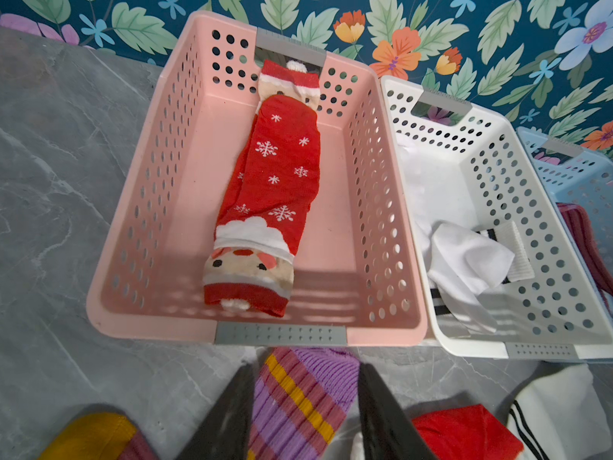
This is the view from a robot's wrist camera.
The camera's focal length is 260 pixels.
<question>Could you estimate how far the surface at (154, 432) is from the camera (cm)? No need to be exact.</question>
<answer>18</answer>
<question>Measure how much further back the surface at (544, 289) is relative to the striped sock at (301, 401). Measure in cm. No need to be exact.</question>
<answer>8</answer>
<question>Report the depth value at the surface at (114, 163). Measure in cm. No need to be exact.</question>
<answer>26</answer>
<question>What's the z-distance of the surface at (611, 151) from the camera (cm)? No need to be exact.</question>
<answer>55</answer>
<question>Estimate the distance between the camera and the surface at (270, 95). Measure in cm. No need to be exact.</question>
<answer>31</answer>
